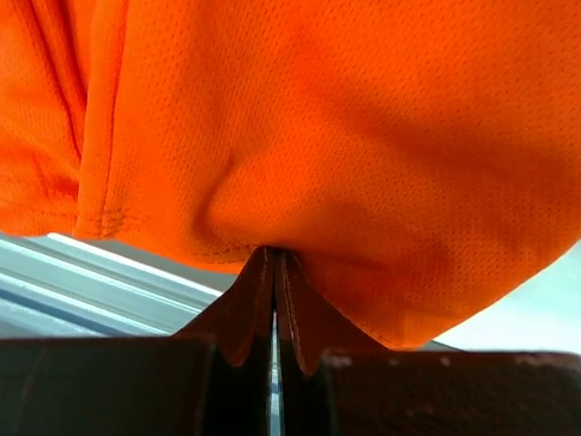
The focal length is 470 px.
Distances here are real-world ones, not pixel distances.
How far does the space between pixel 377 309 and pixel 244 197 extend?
5.0 centimetres

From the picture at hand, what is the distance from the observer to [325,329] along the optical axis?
3.26 inches

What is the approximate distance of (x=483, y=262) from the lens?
11.5 centimetres

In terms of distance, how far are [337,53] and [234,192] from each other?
0.047 metres

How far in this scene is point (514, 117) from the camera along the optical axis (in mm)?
93

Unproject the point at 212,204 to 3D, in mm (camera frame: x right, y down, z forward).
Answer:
(-22, -4, 130)

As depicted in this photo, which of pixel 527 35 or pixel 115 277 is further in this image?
pixel 115 277

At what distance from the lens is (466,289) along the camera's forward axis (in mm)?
120

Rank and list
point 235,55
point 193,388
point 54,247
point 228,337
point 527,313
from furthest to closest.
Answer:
1. point 54,247
2. point 527,313
3. point 235,55
4. point 228,337
5. point 193,388

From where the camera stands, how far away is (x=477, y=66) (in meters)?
0.089

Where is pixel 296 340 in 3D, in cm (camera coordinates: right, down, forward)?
(0.1, 2.0, 7.7)

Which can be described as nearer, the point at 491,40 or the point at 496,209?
the point at 491,40

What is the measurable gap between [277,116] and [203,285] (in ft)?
0.295

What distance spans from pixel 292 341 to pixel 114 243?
0.114 m

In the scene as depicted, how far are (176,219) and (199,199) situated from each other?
1.2cm

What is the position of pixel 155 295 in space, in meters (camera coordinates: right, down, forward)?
(-0.055, 0.031, 0.192)

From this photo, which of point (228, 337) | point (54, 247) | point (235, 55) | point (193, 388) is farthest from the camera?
point (54, 247)

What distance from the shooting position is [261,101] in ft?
0.355

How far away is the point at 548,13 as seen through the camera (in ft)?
0.268

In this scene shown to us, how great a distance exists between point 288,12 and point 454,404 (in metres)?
0.082

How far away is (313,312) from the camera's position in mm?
92

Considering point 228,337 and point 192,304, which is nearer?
point 228,337

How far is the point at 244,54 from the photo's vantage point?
101mm
